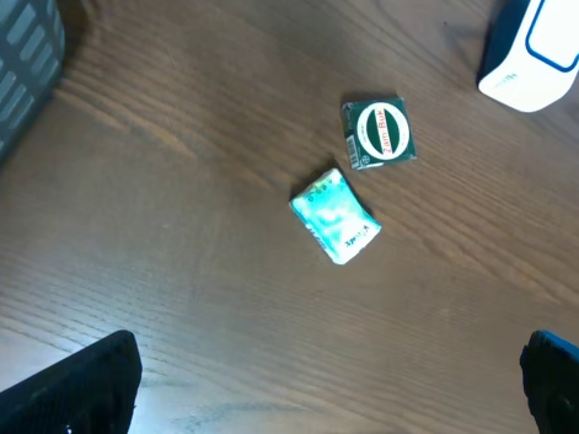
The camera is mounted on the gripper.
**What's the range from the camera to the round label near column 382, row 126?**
roughly 39.2 centimetres

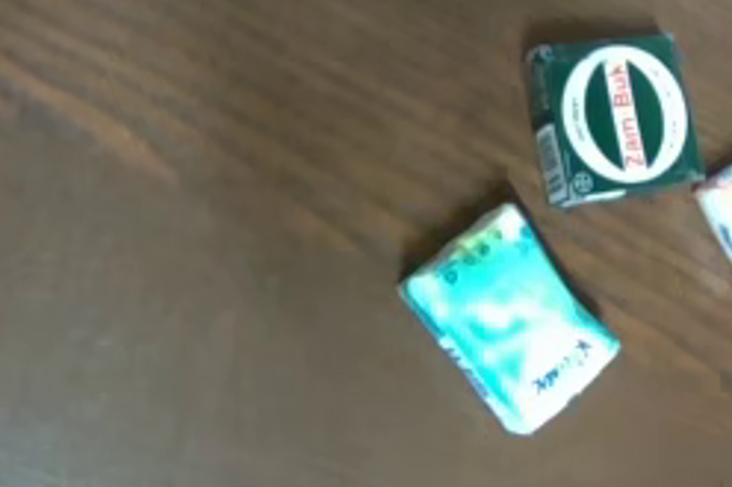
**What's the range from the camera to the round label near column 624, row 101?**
roughly 39.2 centimetres

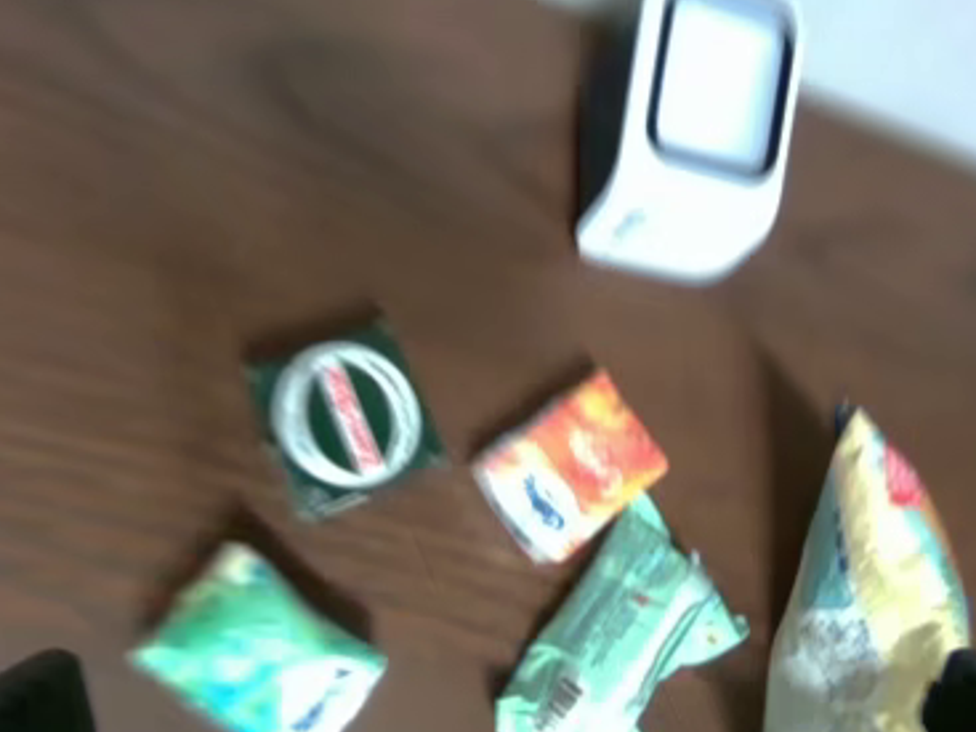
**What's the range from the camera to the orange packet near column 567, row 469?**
roughly 36.9 centimetres

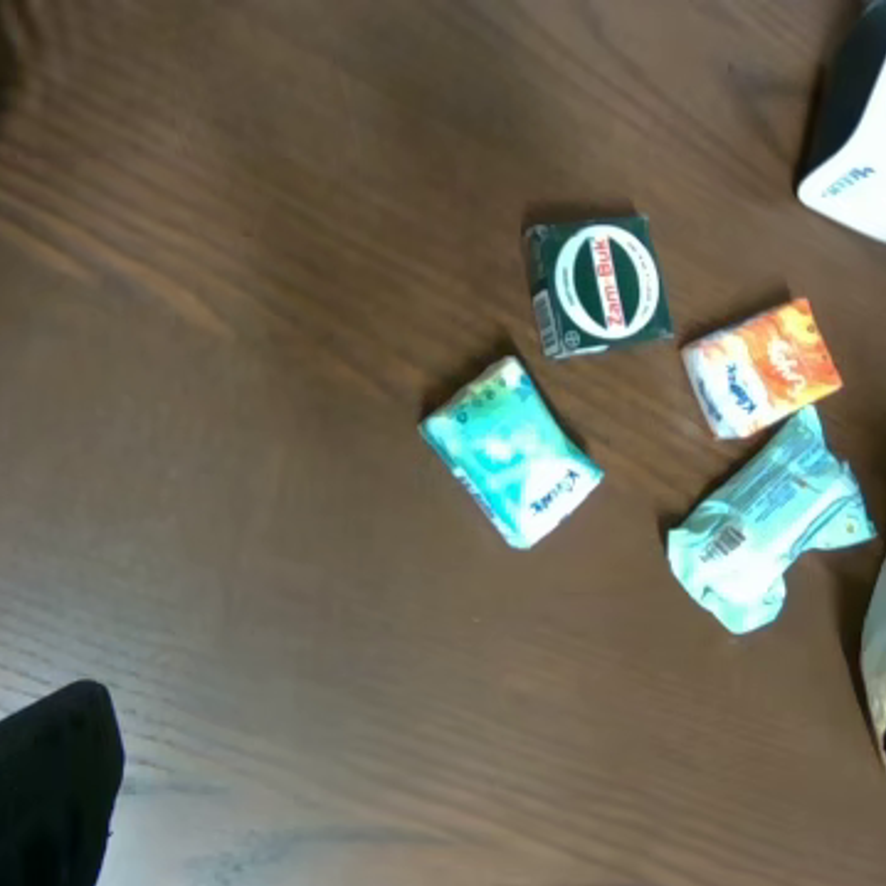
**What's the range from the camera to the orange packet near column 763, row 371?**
roughly 41.2 centimetres

